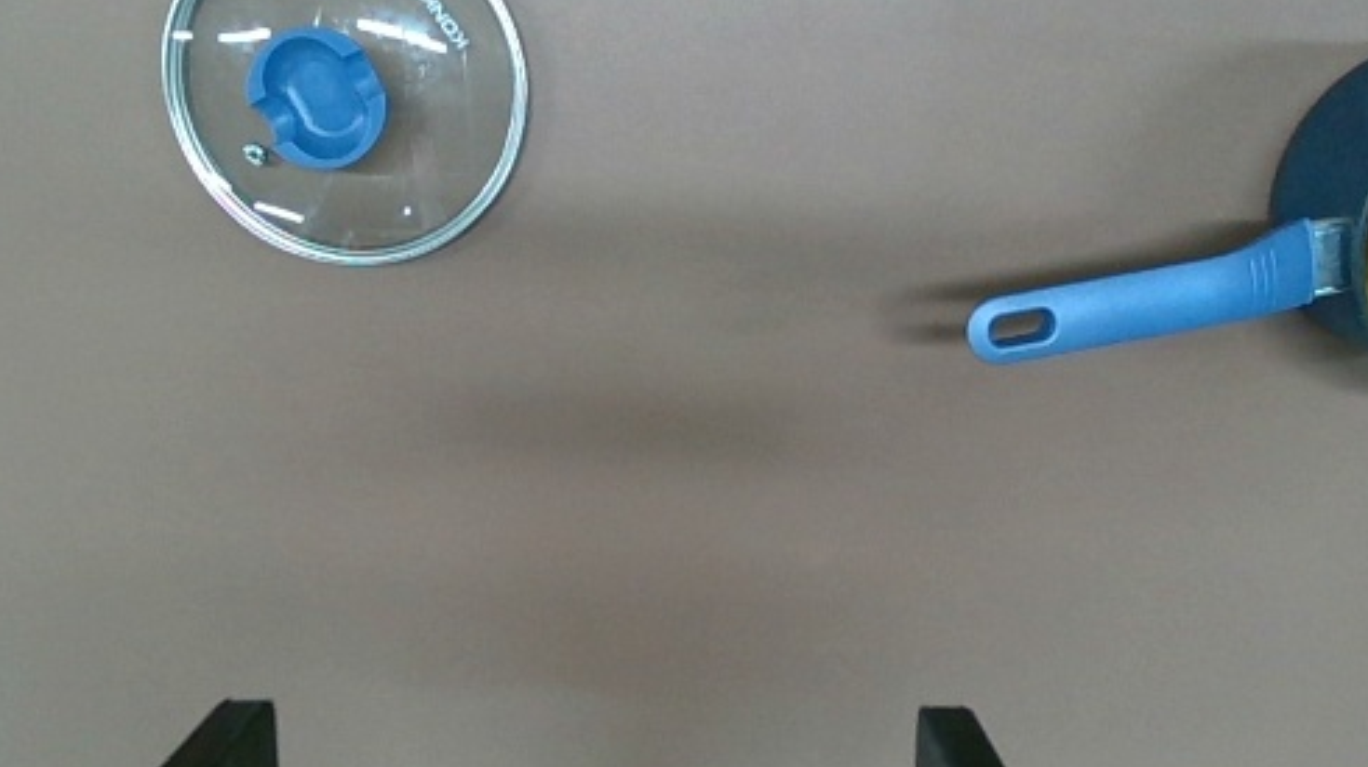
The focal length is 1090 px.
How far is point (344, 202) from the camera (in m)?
0.528
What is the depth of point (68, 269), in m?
0.541
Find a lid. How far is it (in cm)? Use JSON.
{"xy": [342, 62], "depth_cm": 46.5}
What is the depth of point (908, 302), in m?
0.549
